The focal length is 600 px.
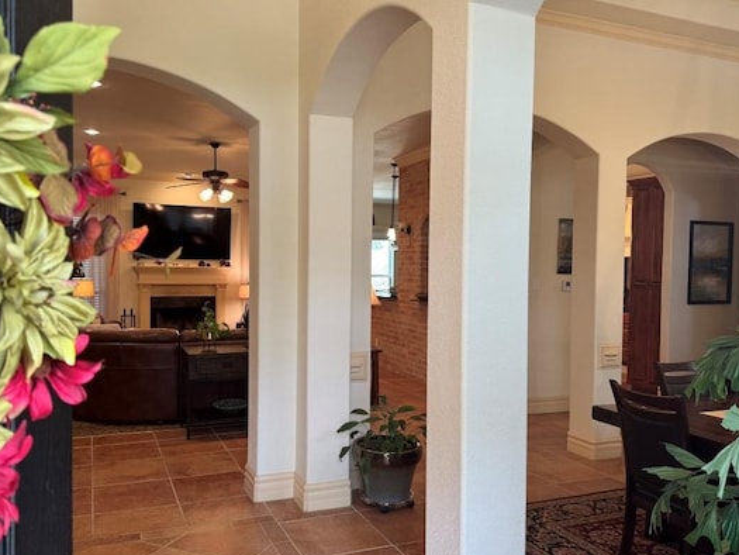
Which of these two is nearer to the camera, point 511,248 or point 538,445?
point 511,248

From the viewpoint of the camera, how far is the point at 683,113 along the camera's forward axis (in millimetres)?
4808

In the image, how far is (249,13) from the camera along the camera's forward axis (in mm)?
3556

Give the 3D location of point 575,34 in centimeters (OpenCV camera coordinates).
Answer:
(152, -180, 448)

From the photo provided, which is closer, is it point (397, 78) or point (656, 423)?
point (656, 423)

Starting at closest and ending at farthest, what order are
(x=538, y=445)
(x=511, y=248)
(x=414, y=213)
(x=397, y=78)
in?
(x=511, y=248) → (x=397, y=78) → (x=538, y=445) → (x=414, y=213)

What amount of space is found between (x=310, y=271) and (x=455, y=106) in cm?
168

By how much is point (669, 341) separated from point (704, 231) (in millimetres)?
1299

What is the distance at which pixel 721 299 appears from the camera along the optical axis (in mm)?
6811

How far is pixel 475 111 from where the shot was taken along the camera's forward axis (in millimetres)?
1981

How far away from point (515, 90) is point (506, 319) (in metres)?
0.78

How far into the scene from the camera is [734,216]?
6.91 m

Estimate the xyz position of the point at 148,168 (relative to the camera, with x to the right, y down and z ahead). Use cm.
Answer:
(-331, -164, 884)

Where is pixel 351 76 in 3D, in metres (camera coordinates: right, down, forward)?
(-0.10, -1.10, 3.26)

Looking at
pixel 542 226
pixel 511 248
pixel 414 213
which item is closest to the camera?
pixel 511 248

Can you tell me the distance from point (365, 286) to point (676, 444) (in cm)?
199

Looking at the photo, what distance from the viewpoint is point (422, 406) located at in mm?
6561

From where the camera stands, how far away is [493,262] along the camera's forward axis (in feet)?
6.63

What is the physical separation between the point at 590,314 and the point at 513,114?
303 cm

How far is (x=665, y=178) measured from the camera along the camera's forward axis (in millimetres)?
6540

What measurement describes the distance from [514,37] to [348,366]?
219 centimetres

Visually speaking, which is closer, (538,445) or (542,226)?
(538,445)

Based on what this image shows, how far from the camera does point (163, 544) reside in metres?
3.09
